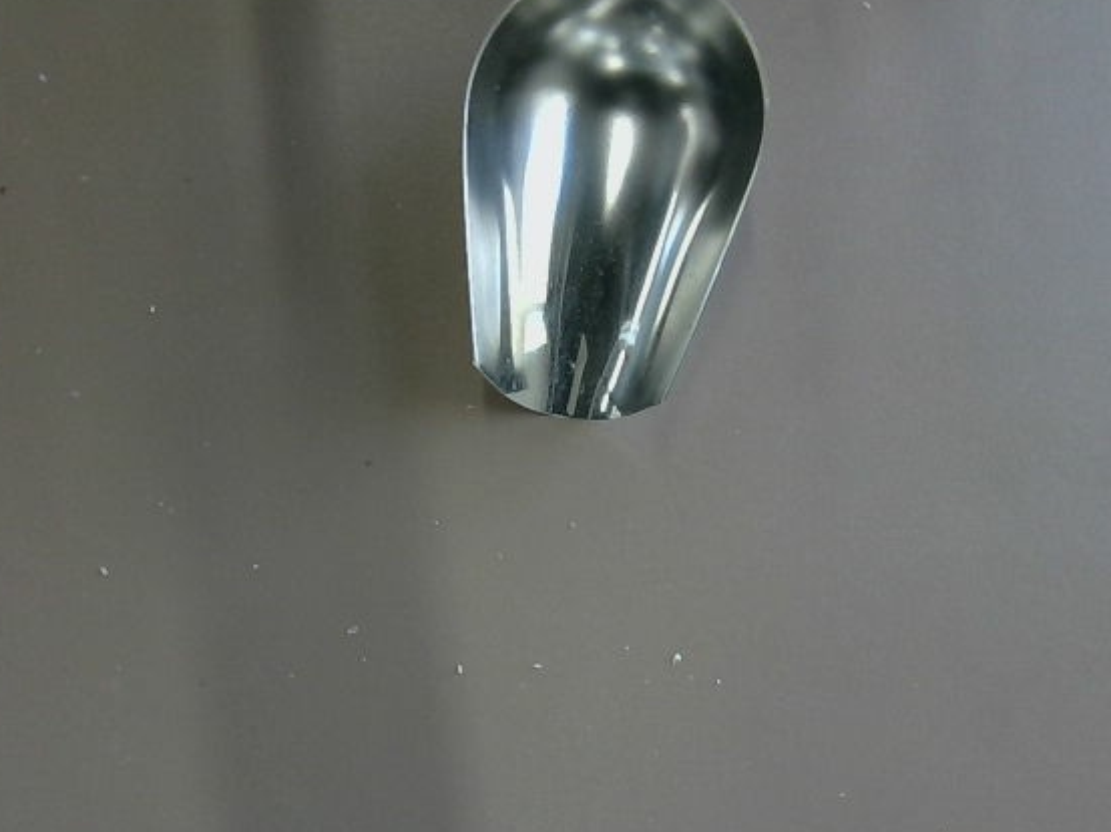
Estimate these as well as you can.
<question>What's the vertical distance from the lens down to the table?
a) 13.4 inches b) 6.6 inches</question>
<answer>a</answer>
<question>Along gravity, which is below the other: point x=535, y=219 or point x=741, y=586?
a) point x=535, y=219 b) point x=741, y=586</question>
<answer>b</answer>
